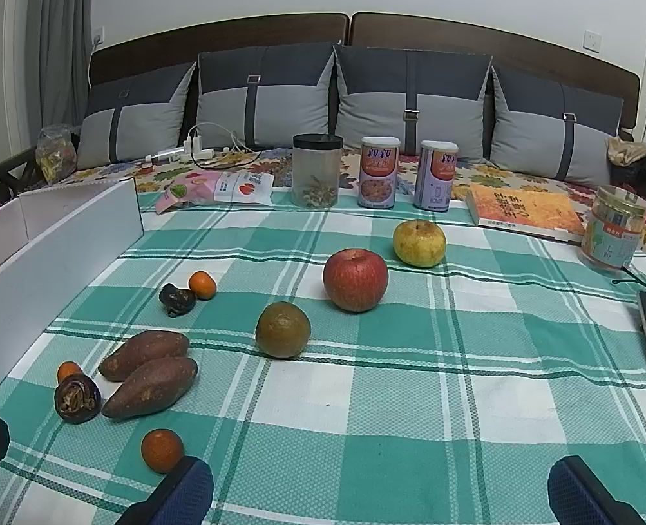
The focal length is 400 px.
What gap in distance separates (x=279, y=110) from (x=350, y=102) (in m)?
0.259

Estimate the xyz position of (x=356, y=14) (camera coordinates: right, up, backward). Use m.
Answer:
(0.094, 1.045, -1.419)

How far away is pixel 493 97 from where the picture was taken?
54.30 inches

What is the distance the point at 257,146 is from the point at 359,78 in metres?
0.453

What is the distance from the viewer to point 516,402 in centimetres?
29.2

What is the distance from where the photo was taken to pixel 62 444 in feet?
0.842

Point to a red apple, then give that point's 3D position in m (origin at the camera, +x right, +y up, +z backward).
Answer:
(355, 279), at (0.031, -0.016, -0.386)

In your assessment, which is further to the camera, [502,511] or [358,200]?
[358,200]

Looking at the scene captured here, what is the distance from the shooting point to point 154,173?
4.233ft

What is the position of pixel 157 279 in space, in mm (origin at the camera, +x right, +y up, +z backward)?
(-215, -13, -487)

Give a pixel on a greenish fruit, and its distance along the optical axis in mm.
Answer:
[283, 330], 332 mm

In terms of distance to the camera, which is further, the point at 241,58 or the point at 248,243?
the point at 241,58

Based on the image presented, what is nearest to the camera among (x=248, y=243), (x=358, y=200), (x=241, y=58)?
(x=248, y=243)

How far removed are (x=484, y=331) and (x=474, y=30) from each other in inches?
58.64

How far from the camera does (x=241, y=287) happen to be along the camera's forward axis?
1.502 ft

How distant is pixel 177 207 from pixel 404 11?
52.44 inches

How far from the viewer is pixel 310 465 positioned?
0.250m

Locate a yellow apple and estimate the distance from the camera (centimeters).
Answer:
[419, 243], 47.7 centimeters

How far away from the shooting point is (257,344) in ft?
1.208

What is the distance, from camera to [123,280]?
19.29 inches
